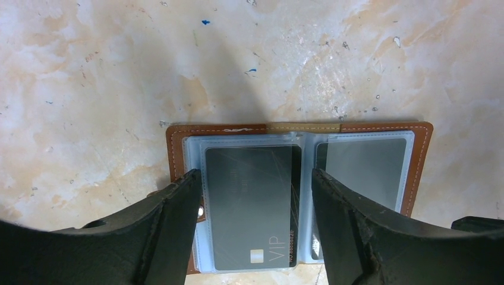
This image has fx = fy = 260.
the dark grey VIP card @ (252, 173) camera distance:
0.147 m.
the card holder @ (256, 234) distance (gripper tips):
0.039 m.
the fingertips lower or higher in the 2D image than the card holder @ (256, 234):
Higher.
